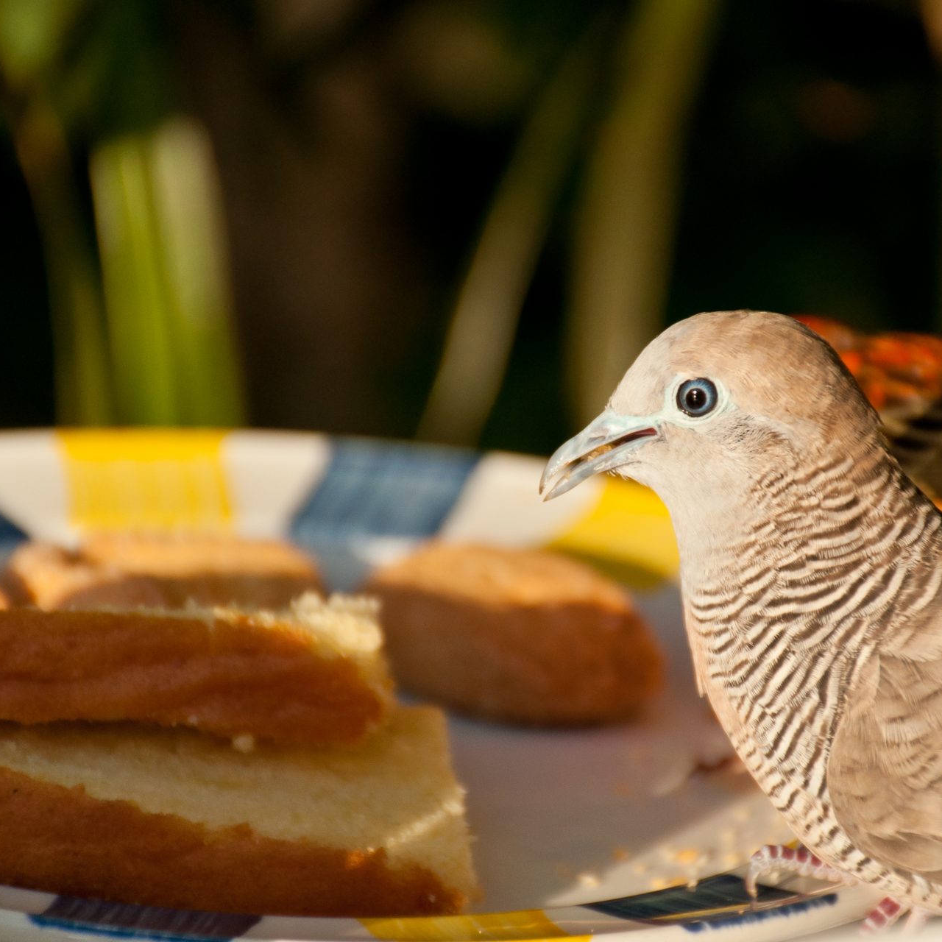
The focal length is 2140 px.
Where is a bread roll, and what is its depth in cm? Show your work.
Location: (515, 636)
Edge pixels: (363, 591), (659, 675)
Size in the image = sqrt((659 - 363)**2 + (675 - 591)**2) = 308 px
Actual size ~ 4.7 cm
Depth = focal length * actual size / size in the image = 2140 * 4.7 / 308 = 32.7 cm
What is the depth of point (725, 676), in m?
0.266
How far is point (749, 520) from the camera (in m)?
0.265
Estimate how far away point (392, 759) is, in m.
0.282
